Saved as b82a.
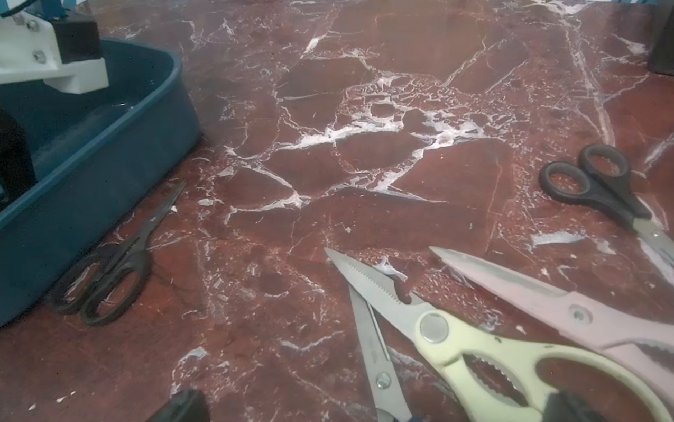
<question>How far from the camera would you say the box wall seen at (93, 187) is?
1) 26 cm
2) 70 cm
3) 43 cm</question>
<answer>1</answer>
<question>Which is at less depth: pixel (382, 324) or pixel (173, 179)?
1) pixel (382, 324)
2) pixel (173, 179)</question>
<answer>1</answer>
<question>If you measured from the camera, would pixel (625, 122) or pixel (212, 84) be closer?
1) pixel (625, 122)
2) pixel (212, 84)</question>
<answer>1</answer>
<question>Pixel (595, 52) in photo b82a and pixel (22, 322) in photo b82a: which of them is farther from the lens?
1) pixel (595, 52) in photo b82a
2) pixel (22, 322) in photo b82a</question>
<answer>1</answer>
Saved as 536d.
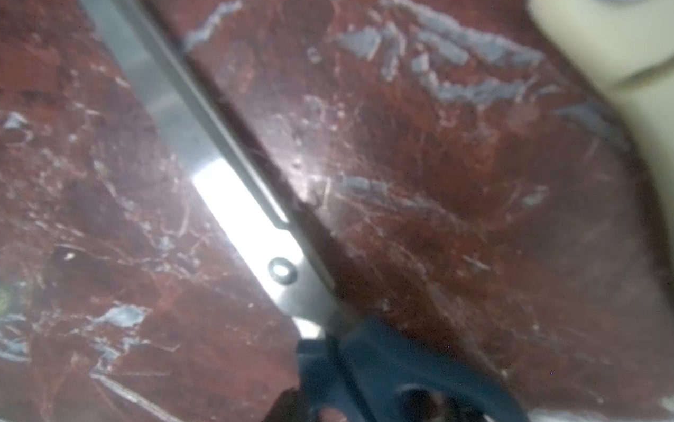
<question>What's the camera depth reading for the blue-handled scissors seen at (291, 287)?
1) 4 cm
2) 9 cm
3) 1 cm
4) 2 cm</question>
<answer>2</answer>
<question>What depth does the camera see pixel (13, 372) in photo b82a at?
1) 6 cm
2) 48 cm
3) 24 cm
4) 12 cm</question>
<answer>3</answer>
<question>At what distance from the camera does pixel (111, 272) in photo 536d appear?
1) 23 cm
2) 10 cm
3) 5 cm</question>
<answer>2</answer>
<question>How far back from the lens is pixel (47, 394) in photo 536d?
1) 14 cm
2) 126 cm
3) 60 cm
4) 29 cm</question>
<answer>1</answer>
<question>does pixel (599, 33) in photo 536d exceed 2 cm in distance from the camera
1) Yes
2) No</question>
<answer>1</answer>
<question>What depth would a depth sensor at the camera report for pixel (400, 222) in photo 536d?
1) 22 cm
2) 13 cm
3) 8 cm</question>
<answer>3</answer>
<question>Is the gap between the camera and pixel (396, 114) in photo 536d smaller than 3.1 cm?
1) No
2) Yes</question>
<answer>1</answer>
